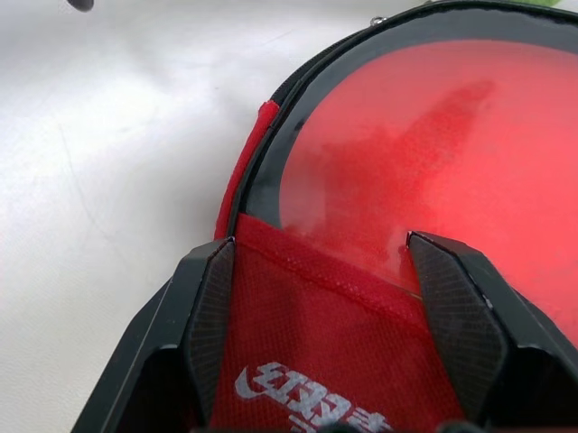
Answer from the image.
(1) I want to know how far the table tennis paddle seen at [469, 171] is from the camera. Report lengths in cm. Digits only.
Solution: 11.7
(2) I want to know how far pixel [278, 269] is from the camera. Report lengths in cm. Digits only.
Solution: 10.1
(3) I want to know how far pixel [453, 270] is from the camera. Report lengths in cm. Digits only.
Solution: 7.4
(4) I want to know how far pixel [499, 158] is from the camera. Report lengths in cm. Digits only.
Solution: 11.9
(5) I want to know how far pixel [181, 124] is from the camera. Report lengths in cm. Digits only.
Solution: 17.0
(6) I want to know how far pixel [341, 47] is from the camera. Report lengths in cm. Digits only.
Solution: 12.8
